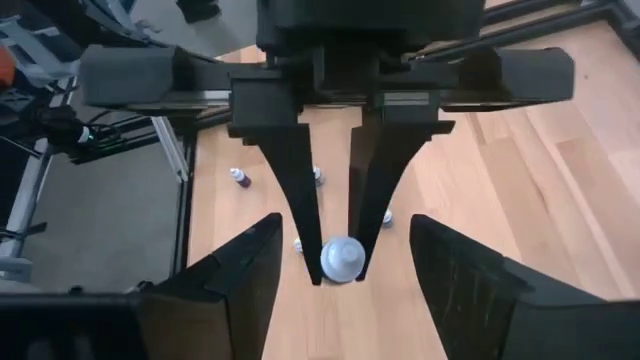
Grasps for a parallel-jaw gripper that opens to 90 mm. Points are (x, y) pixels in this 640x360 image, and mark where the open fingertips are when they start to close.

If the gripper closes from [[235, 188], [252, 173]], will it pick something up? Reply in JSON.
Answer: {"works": true}

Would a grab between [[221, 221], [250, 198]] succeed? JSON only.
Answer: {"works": false, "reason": "misses"}

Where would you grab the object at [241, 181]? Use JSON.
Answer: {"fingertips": [[236, 189], [252, 172]]}

